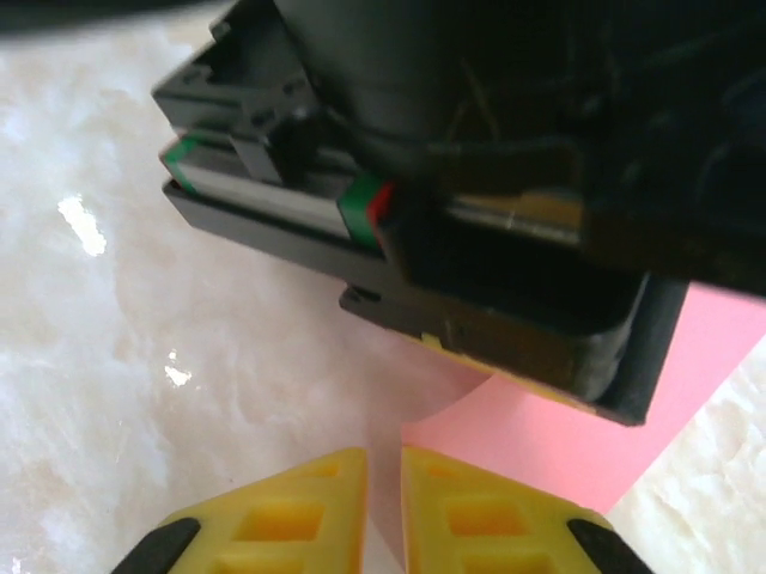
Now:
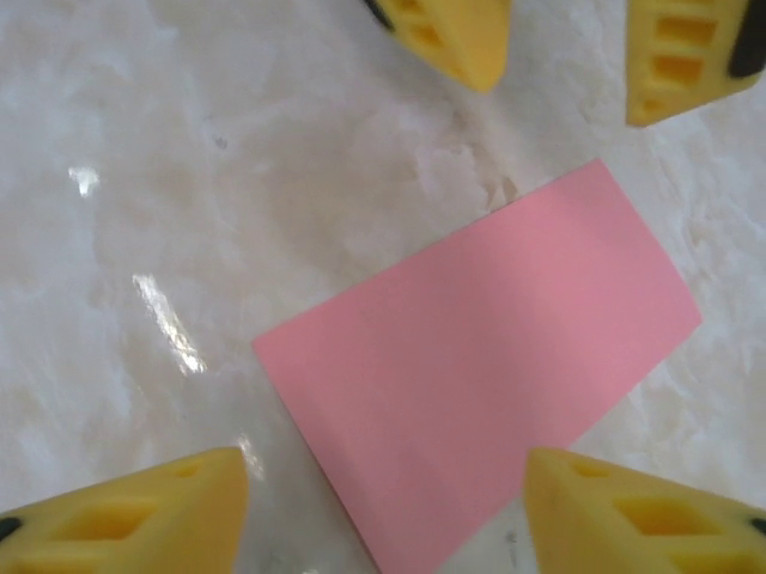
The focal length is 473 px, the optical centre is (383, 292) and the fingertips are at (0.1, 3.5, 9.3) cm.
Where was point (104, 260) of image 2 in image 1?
[128, 306]
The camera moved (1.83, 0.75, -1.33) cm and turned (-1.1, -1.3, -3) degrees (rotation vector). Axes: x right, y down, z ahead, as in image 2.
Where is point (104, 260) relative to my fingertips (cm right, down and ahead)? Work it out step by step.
Same point in image 1: (128, 306)
Lens distortion: small
Corrected for the turn = (128, 306) rotated by (1.1, 1.3, 3) degrees = (142, 284)
Shift in x = 142 - 104 = 38 px
Pixels from centre = 142 - 383 = -241 px
Depth = (focal length · move right - pixels from centre · move ahead) / shift = (473 · 1.83 - (-241) · (-1.33)) / 38 = (865.59 - 320.53) / 38 = 545.06 / 38 = 14.3 cm
Right of the camera = (x - centre x) · depth / focal length = (104 - 383) · 14.3 / 473 = -8.4 cm
Down from the camera = (y - centre y) · depth / focal length = (260 - 292) · 14.3 / 473 = -1.0 cm
Offset = (right, down, depth) - fingertips = (-8.4, -1.0, 14.3) - (0.1, 3.5, 9.3) = (-8.5, -4.5, 5.0) cm
If I closed now, would that point be between the fingertips? no
